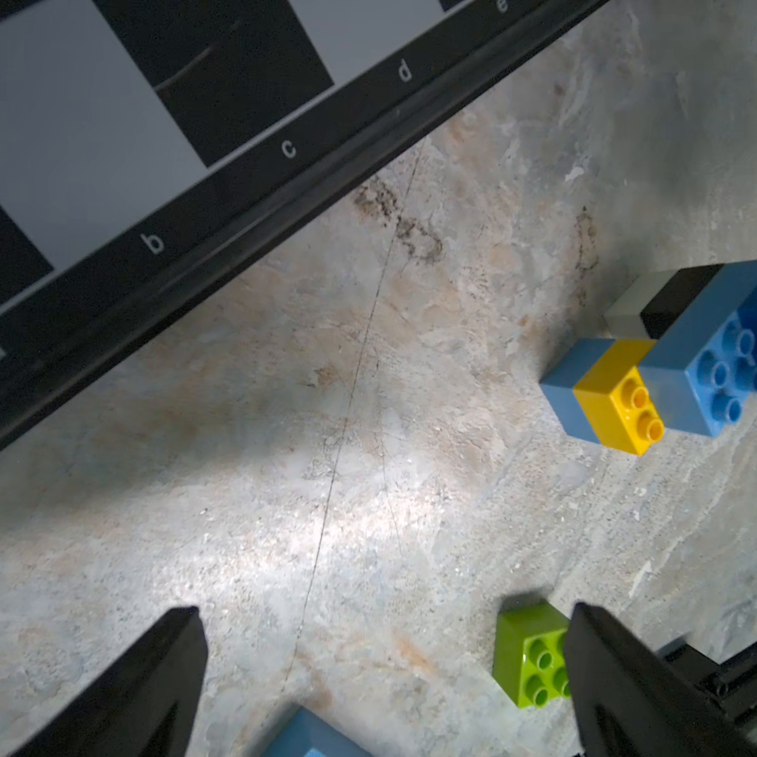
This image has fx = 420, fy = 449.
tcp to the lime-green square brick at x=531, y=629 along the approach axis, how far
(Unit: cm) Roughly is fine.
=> 6 centimeters
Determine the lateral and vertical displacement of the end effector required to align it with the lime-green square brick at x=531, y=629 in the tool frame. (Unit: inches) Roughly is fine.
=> 3 inches right and 4 inches down
